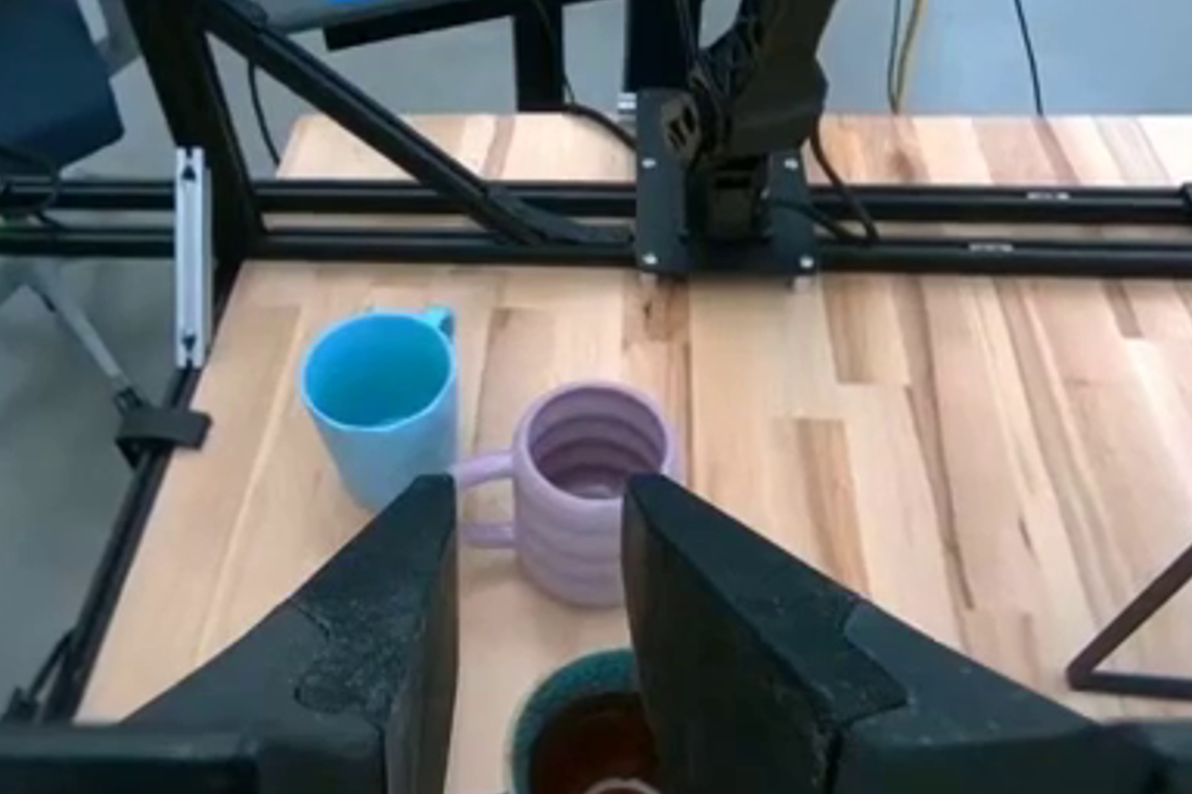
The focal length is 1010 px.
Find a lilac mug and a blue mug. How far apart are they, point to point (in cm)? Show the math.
Lilac mug: pixel (597, 438), depth ≈ 54.5 cm
Blue mug: pixel (383, 358), depth ≈ 60.7 cm
Gap across the image ≈ 12.7 cm
Depth gap = 60.7 - 54.5 = 6.2 cm
Straight-line distance = √(gap across the image² + depth gap²) = √(12.7² + 6.2²) = 14.1 cm
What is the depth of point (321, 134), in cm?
86.4
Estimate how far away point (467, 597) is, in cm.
57.2
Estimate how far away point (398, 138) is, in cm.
68.1
